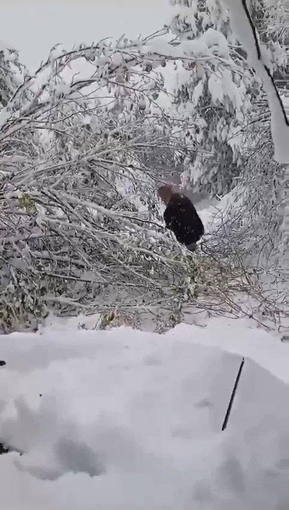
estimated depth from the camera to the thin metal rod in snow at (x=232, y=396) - 3.6 m
